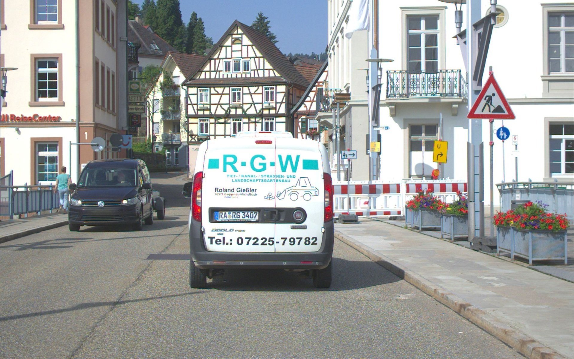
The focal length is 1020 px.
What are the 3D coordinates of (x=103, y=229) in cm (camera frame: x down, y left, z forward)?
(130, 439, 2485)

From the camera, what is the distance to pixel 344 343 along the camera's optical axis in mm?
8744

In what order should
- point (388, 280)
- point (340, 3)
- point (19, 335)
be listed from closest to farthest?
point (19, 335), point (388, 280), point (340, 3)

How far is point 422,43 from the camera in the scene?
130 ft

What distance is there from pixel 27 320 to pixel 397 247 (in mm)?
9116

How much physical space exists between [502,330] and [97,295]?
4.90 m

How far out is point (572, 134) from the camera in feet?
109

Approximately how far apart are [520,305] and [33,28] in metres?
36.0

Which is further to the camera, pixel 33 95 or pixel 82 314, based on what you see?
pixel 33 95

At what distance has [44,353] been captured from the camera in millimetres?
8087

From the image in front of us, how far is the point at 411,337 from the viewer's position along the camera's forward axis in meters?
9.08

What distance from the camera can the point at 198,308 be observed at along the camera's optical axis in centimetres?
1062

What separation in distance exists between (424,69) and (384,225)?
612 inches

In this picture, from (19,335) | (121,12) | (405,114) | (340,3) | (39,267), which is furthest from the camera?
(121,12)

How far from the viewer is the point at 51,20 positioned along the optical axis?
4329 cm

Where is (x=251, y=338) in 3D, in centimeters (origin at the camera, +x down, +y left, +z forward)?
(142, 29, 900)

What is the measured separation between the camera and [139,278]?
1354 cm

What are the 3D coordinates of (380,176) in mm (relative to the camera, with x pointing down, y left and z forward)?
(24, -2739, 29422)

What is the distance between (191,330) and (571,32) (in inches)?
1045

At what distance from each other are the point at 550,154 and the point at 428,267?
20.0m

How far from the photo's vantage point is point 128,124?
52293 mm

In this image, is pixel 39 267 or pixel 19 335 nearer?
pixel 19 335

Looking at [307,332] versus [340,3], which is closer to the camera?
[307,332]
